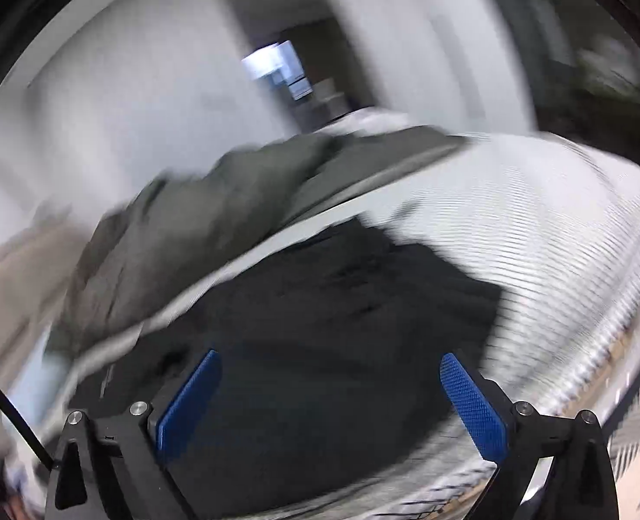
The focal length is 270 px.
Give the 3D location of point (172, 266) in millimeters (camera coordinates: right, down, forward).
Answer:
(-374, 14, 603)

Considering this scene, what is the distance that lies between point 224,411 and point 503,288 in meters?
0.260

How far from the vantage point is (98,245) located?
2.550 ft

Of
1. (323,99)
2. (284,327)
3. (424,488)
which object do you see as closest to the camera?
(424,488)

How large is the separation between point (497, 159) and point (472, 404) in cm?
51.0

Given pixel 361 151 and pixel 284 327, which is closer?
pixel 284 327

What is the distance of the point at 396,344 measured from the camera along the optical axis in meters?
0.183

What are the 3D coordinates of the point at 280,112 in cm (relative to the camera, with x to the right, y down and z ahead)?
(-27.0, -99.7, 158.5)

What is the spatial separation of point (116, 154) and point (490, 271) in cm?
212.4

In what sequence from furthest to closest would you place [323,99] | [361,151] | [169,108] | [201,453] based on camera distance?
[323,99] > [169,108] > [361,151] > [201,453]

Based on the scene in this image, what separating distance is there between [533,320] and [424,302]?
0.313 ft

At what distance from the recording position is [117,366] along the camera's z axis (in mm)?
410

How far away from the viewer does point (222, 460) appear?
15.2 cm

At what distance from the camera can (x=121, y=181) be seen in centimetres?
145.5

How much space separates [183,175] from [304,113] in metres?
2.793

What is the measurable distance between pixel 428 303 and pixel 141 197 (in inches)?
32.85

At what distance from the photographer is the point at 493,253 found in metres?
0.236

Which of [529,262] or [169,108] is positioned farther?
[169,108]

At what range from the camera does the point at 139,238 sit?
2.020ft

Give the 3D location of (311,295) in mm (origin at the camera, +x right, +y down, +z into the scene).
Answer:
(-9, 36, 273)

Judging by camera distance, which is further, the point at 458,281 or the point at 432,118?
the point at 432,118

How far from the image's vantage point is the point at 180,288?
2.058 ft

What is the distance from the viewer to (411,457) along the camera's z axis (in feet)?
0.461
